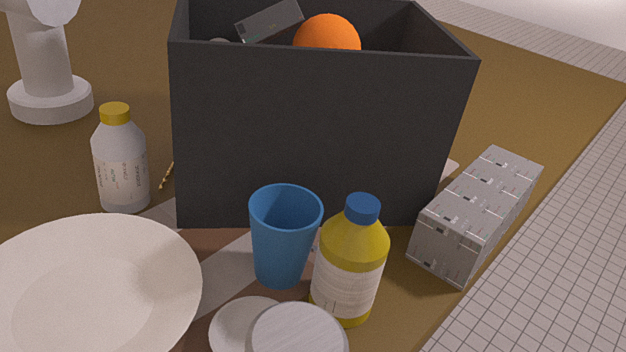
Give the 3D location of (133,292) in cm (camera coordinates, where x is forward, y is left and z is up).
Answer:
(45.1, 17.2, -11.2)

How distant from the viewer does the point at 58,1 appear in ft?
1.981

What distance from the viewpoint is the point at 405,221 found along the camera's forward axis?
584 millimetres

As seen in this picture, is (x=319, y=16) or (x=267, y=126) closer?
(x=267, y=126)

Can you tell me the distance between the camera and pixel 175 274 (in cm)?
46.4

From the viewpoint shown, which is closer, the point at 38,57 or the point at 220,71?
the point at 220,71

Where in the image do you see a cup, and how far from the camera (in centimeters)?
[279, 245], 43.4 centimeters

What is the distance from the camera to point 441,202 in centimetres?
52.5

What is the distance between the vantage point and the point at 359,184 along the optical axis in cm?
53.8

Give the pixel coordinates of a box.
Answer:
(269, 22)

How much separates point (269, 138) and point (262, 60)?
0.085 meters

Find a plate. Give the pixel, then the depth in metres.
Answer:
[81, 294], 0.442 metres

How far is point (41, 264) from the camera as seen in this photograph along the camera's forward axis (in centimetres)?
45.9

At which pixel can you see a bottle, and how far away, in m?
(350, 261), 0.402 m

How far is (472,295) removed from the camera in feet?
5.103

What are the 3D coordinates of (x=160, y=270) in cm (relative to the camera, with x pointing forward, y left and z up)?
(47.2, 15.3, -9.5)

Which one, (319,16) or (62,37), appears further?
(62,37)

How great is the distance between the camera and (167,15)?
3.637 feet

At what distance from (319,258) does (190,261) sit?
5.21 inches

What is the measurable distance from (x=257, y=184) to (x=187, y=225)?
0.316 ft

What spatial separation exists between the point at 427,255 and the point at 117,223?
1.109ft
